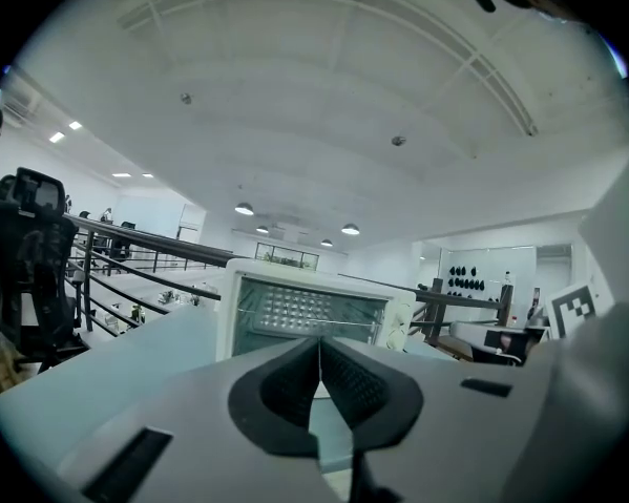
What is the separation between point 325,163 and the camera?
3.32 meters

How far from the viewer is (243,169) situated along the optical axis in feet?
12.09

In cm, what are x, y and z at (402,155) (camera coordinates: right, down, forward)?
(171.4, -188.9, 262.2)

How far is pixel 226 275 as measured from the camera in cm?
24.7

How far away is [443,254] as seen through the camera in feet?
12.18

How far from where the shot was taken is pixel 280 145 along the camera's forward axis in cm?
295.9

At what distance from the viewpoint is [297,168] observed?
11.812 feet

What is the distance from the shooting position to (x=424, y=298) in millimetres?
907

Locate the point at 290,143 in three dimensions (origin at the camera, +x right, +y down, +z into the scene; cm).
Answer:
(-49.4, -222.1, 289.7)

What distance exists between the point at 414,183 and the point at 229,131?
4172 millimetres

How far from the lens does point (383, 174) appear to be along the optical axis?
3.25m

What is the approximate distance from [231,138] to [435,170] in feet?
14.11

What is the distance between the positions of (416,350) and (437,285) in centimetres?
262.2

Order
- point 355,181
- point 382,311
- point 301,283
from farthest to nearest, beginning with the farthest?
point 355,181 → point 382,311 → point 301,283

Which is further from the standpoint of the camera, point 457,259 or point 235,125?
point 457,259

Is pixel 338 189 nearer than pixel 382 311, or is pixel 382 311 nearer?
pixel 382 311

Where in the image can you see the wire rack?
(282, 322)

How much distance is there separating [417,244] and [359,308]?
159.91 inches
